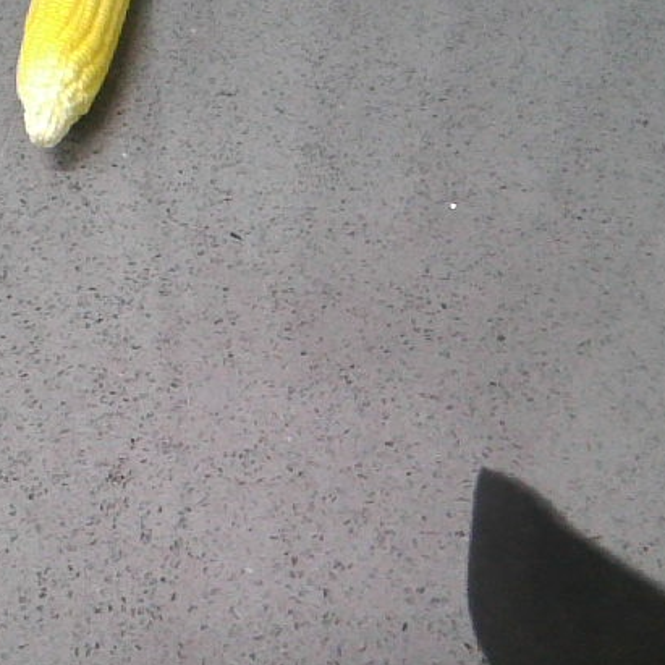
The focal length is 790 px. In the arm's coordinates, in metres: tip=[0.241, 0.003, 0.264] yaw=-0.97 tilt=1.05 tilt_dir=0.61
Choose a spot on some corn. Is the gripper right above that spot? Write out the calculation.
Corn: pixel (78, 8)
Going straight down, the gripper lands: below the image
Error right in the image ≈ -0.077 m
Error up in the image ≈ 0.349 m
Image right, in the arm's axes = (cos(yaw), sin(yaw)) = (cos(-0.97), sin(-0.97)) = (0.565, -0.825)
Image up, in the arm's axes = (-sin(yaw), cos(yaw)) = (0.825, 0.565)
Move = error right × image right + error up × image up = -0.077 × (0.565, -0.825) + 0.349 × (0.825, 0.565) = (0.244, 0.261) m
Target = tip + move = (0.241, 0.003) + (0.244, 0.261) = (0.485, 0.264) m
Distance to move = √(0.244² + 0.261²) = 0.357 m
Lined up (within 0.02 m)? 0.357 ≥ 0.02, so no
